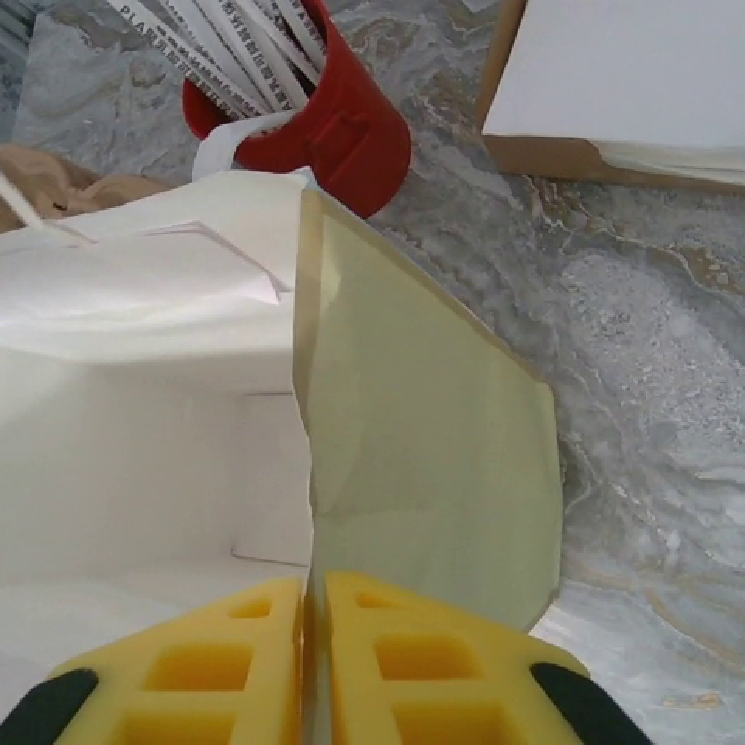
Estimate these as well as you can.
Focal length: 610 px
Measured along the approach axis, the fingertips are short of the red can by 283 millimeters.
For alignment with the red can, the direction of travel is right.
